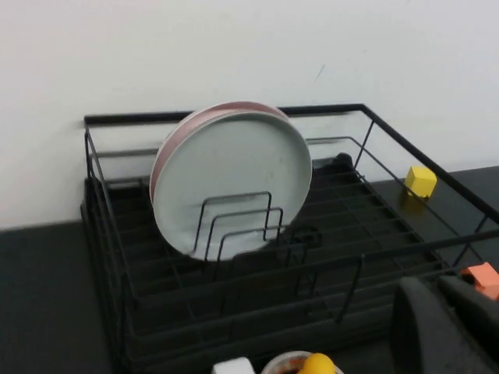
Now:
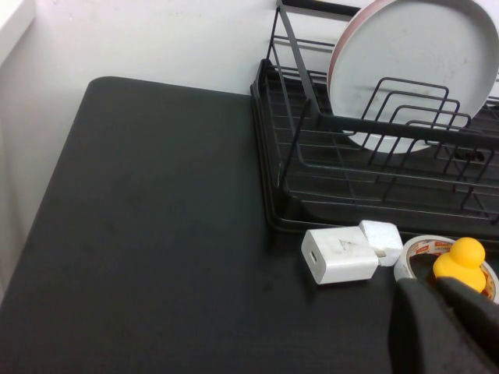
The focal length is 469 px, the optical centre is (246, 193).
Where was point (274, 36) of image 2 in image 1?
[90, 157]
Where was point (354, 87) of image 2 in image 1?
[182, 207]
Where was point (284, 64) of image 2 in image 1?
[110, 177]
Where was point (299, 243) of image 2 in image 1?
out of view
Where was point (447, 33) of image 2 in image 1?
[256, 142]
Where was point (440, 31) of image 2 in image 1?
[249, 142]
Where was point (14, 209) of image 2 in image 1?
out of view
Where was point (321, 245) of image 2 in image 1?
out of view
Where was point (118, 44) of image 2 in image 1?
out of view
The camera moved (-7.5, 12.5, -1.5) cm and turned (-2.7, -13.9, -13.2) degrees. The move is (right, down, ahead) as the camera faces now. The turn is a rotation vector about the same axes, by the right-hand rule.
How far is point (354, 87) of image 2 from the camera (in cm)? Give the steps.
In image 1: (182, 207)
Lens distortion: small
Corrected for the turn = (182, 207) rotated by (2.7, 13.9, 13.2) degrees = (296, 183)
Shift in y = 183 - 87 = 96 px
Pixels from centre = 183 - 193 = -10 px
Depth = (focal length · move down - pixels from centre · move ahead) / shift = (469 · 12.5 - (-10) · (-1.5)) / 96 = (5862.5 - 15) / 96 = 5847.5 / 96 = 60.9 cm
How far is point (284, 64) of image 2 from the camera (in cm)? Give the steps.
In image 1: (110, 177)
Lens distortion: small
Corrected for the turn = (110, 177) rotated by (2.7, 13.9, 13.2) degrees = (236, 139)
Shift in y = 139 - 64 = 75 px
Pixels from centre = 139 - 193 = -54 px
Depth = (focal length · move down - pixels from centre · move ahead) / shift = (469 · 12.5 - (-54) · (-1.5)) / 75 = (5862.5 - 81) / 75 = 5781.5 / 75 = 77.1 cm
